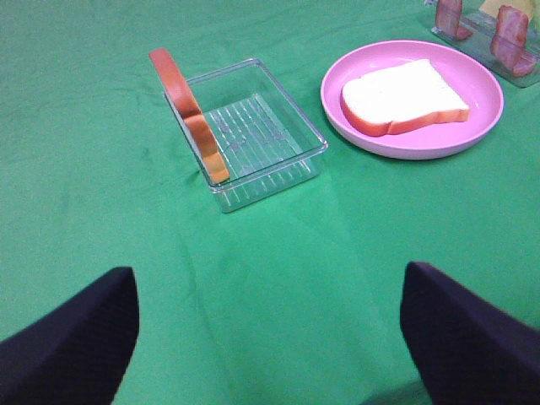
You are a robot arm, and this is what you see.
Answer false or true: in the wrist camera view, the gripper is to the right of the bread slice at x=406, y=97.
false

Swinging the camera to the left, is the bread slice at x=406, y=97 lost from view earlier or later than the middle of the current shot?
earlier

